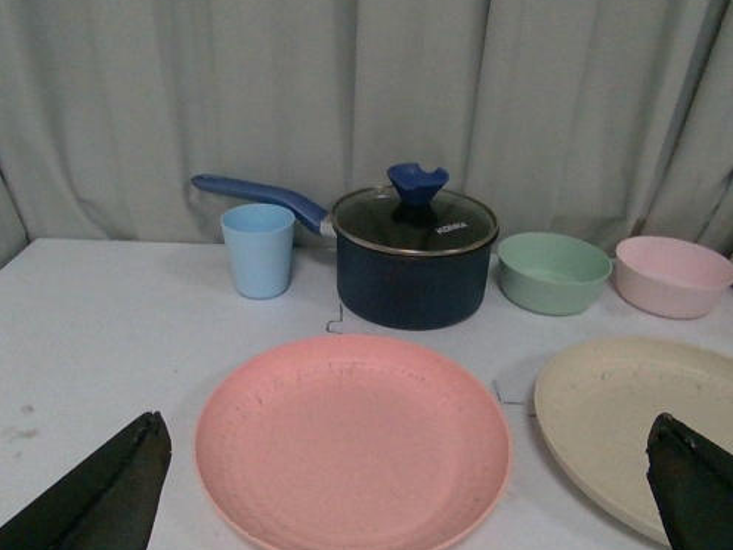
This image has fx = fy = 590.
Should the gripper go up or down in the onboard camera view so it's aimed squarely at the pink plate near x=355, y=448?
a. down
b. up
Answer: a.
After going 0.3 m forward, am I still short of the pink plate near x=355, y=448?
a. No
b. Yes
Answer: a.
